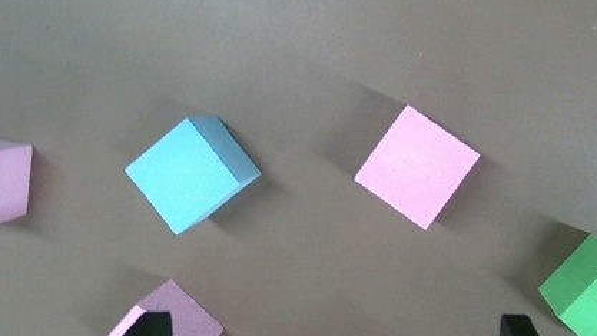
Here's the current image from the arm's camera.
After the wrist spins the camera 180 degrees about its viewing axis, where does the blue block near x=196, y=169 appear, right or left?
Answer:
right
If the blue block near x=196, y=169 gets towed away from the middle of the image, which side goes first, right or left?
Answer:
left
